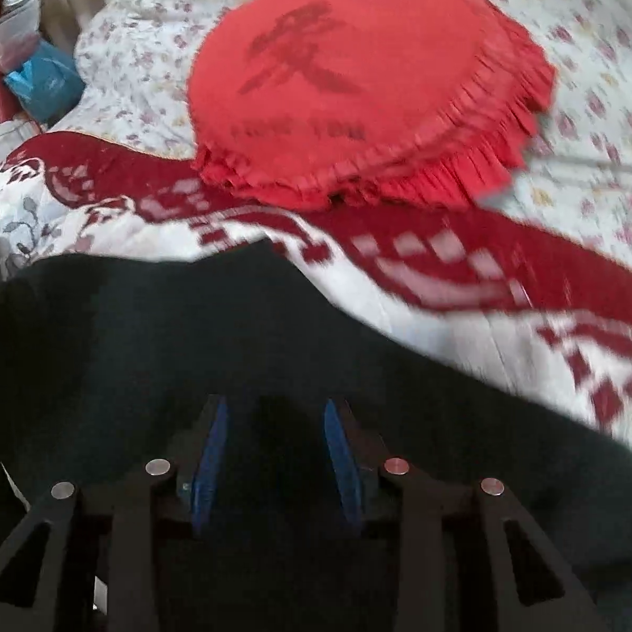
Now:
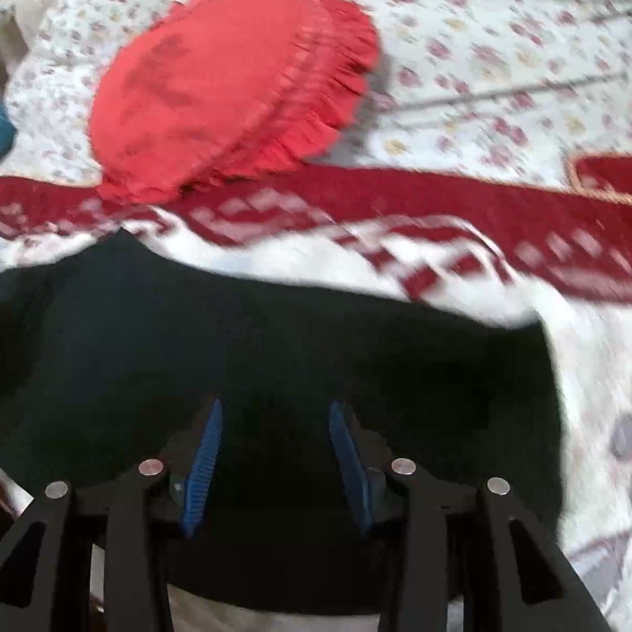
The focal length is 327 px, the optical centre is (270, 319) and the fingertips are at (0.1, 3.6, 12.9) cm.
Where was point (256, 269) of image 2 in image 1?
[463, 357]
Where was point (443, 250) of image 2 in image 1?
[622, 367]
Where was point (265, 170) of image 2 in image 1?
[434, 201]
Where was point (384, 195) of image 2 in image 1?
[571, 279]
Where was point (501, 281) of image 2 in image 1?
out of view
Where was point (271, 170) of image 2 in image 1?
[440, 202]
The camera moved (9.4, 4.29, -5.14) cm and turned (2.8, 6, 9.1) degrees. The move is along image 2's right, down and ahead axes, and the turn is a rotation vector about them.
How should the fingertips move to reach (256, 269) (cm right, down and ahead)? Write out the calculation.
Same point in image 1: (463, 357)
Lens distortion: too large to triangulate
Depth by eye ≈ 20.9 cm
Right of the camera = (x - centre x) × depth / focal length = (256 - 270) × 20.9 / 327 = -0.9 cm
Down from the camera = (y - centre y) × depth / focal length = (269 - 319) × 20.9 / 327 = -3.2 cm
From the fingertips = (right, down, depth) - fingertips = (-0.9, -3.2, 20.9) - (0.1, 3.6, 12.9) = (-1.0, -6.8, 8.0) cm
Between the fingers? no
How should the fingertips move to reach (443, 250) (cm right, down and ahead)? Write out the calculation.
Same point in image 1: (622, 367)
Lens distortion: too large to triangulate
Depth by eye ≈ 17.1 cm
Right of the camera ≈ 10.3 cm
Down from the camera ≈ -4.1 cm
From the fingertips = (right, down, depth) - fingertips = (10.3, -4.1, 17.1) - (0.1, 3.6, 12.9) = (10.2, -7.7, 4.2) cm
Between the fingers? no
